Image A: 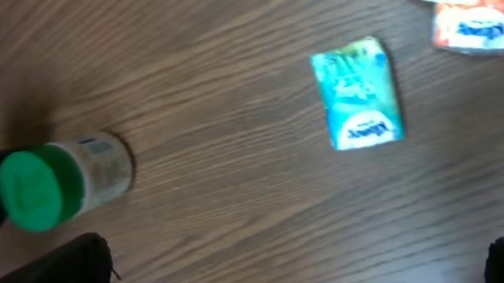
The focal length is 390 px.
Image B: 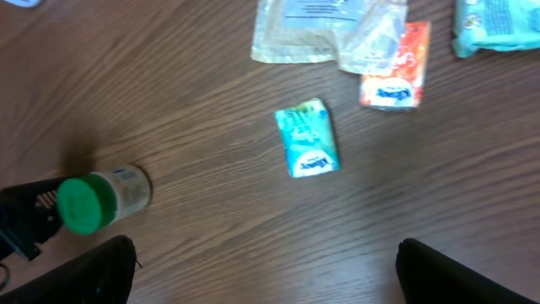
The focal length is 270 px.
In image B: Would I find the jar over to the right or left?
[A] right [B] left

[B]

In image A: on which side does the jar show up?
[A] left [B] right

[A]

